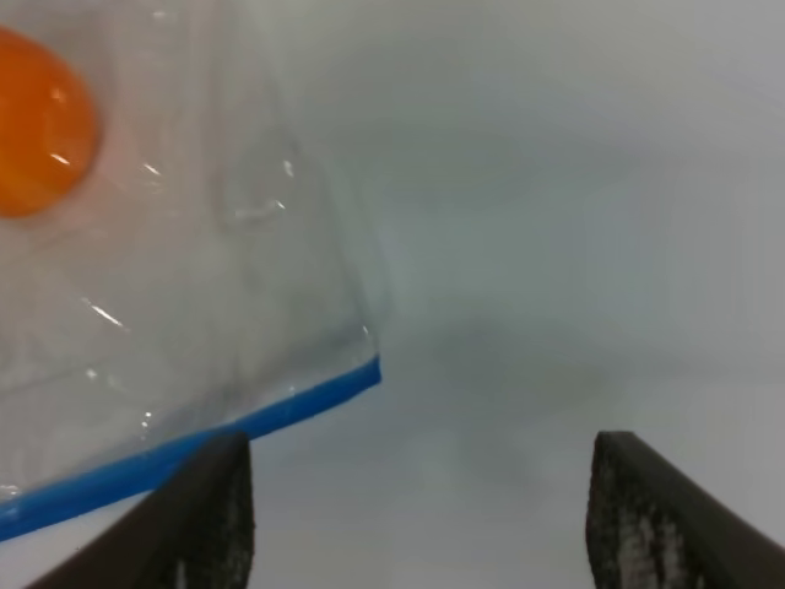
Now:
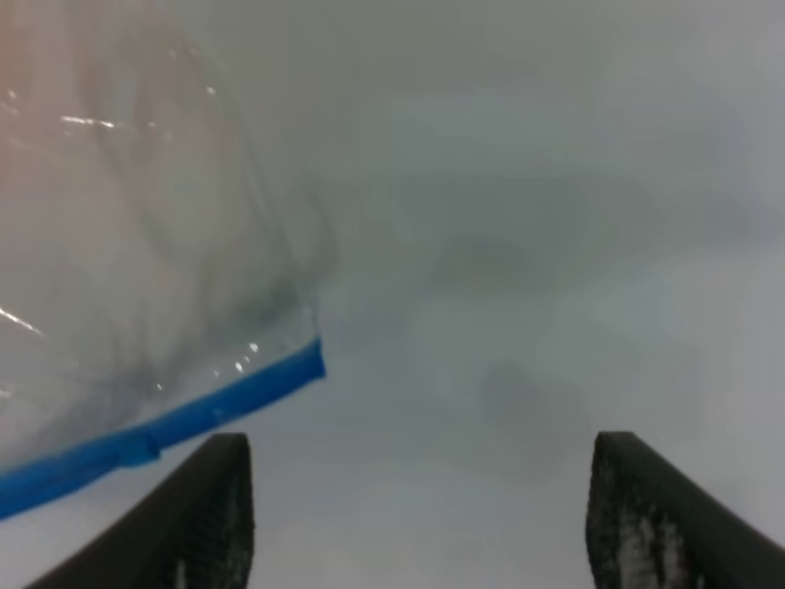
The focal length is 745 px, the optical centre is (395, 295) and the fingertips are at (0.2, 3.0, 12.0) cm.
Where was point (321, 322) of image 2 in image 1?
[380, 346]
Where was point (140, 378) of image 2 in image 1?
[228, 391]
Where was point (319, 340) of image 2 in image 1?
[378, 357]
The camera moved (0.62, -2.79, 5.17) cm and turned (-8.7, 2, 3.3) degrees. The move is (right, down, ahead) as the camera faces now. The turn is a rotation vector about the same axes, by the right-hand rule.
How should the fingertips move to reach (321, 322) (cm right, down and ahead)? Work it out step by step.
Match in image 1: (380, 346)
Lens distortion: small
With the camera's turn undone = (380, 346) rotated by (8.7, -2, -3.3) degrees = (354, 234)
Shift in y = 234 - 322 = -88 px
Pixels from centre = 234 - 295 = -61 px
Depth = (focal length · move down - pixels from centre · move ahead) / shift = (745 · (-2.79) - (-61) · 5.17) / (-88) = (-2078.55 - (-315.37)) / (-88) = -1763.18 / (-88) = 20.0 cm
Right of the camera = (x - centre x) · depth / focal length = (321 - 395) · 20.0 / 745 = -2.0 cm
Down from the camera = (y - centre y) · depth / focal length = (322 - 295) · 20.0 / 745 = 0.7 cm
Offset = (right, down, depth) - fingertips = (-2.0, 0.7, 20.0) - (0.2, 3.0, 12.0) = (-2.2, -2.3, 8.0) cm
Between the fingers? no
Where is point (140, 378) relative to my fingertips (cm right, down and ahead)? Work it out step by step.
Match in image 1: (228, 391)
Lens distortion: small
With the camera's turn undone = (228, 391) rotated by (8.7, -2, -3.3) degrees = (205, 288)
Shift in y = 288 - 378 = -90 px
Pixels from centre = 288 - 295 = -7 px
Depth = (focal length · move down - pixels from centre · move ahead) / shift = (745 · (-2.79) - (-7) · 5.17) / (-90) = (-2078.55 - (-36.19)) / (-90) = -2042.36 / (-90) = 22.7 cm
Right of the camera = (x - centre x) · depth / focal length = (140 - 395) · 22.7 / 745 = -7.8 cm
Down from the camera = (y - centre y) · depth / focal length = (378 - 295) · 22.7 / 745 = 2.5 cm
Offset = (right, down, depth) - fingertips = (-7.8, 2.5, 22.7) - (0.2, 3.0, 12.0) = (-8.0, -0.5, 10.7) cm
Between the fingers? no
